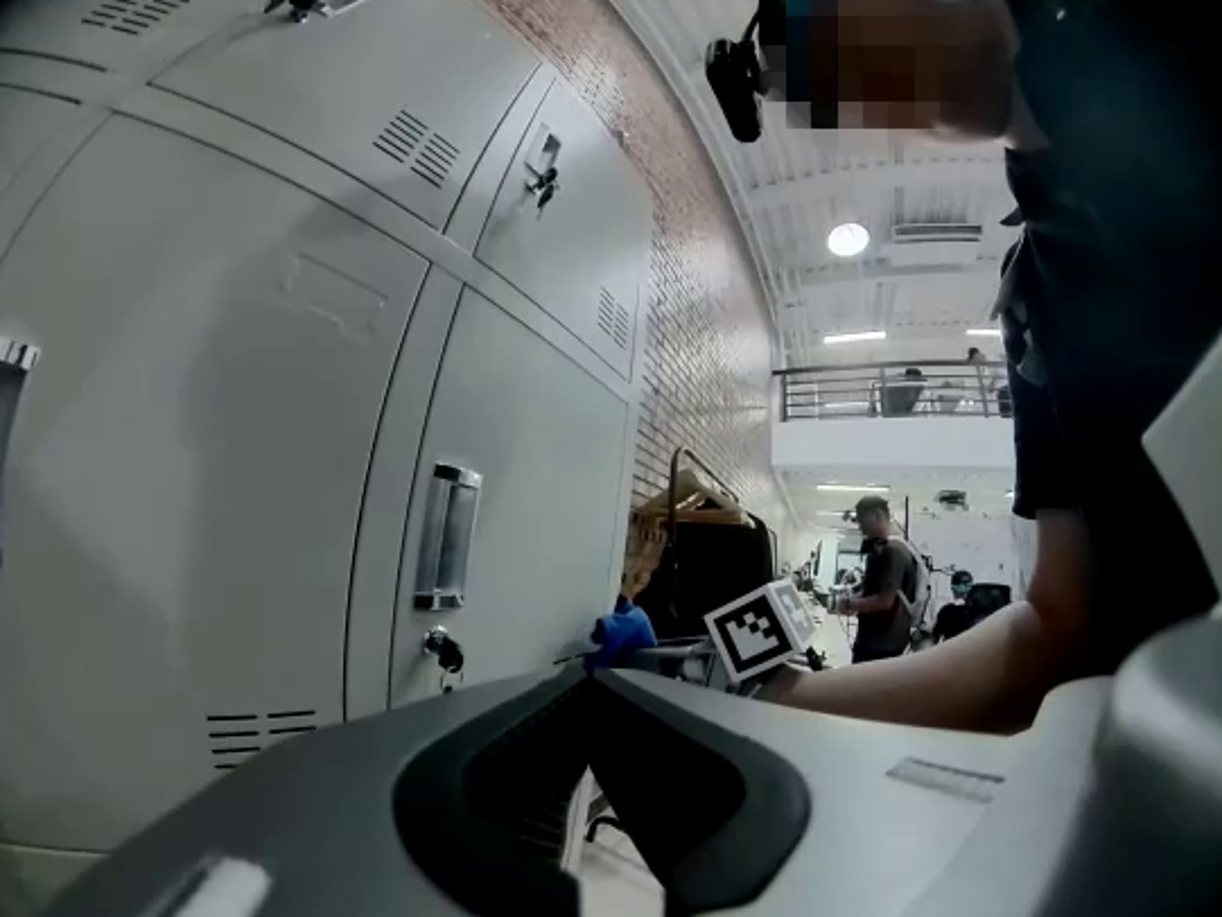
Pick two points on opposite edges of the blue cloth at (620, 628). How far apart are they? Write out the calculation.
Actual size ≈ 6.3 cm
Endpoints: (593, 640), (647, 617)
Size in the image = √((647 - 593)² + (640 - 617)²) = 59 px
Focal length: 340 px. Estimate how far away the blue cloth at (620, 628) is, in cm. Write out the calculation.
Distance from the camera = focal length · actual size / size in the image = 340 · 6.3 / 59 = 36.3 cm
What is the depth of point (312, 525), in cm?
16.6
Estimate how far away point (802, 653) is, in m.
0.268
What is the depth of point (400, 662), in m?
0.209
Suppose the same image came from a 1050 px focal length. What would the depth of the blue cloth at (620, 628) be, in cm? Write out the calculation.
Distance from the camera = focal length · actual size / size in the image = 1050 · 6.3 / 59 = 112.1 cm
